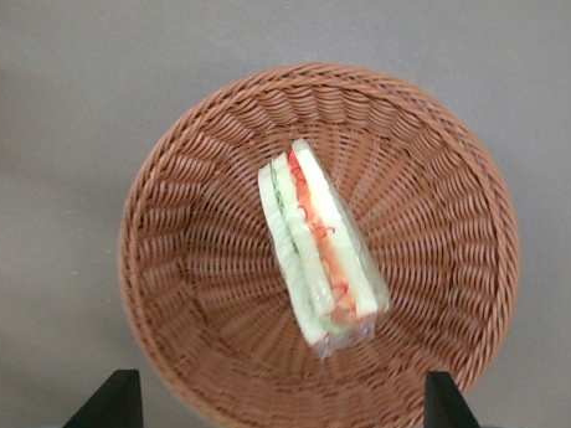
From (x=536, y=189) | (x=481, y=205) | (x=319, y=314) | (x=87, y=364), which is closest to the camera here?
(x=319, y=314)

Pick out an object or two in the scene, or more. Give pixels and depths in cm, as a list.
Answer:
- basket [183,292]: 40.1 cm
- sandwich [319,248]: 29.9 cm

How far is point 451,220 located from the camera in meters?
0.38

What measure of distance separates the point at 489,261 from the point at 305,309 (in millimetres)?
152

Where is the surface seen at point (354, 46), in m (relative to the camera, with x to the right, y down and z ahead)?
(0.055, -0.132, 0.379)

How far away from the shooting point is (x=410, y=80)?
1.242 feet

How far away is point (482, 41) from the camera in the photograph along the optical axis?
37.0 centimetres

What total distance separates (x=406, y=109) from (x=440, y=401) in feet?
0.79

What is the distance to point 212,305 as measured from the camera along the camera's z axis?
40.5cm

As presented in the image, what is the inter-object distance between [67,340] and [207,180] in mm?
194

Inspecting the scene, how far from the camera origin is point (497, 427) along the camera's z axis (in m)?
0.41

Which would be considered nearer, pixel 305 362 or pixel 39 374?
pixel 305 362

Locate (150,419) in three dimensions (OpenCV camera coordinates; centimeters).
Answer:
(-12.1, 18.6, 43.8)

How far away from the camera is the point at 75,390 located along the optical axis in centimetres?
44.0

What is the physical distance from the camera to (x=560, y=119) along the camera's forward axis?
1.220ft

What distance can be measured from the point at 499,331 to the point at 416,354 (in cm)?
7.3

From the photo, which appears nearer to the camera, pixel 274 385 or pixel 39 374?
pixel 274 385

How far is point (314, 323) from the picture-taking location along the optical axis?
27.8cm
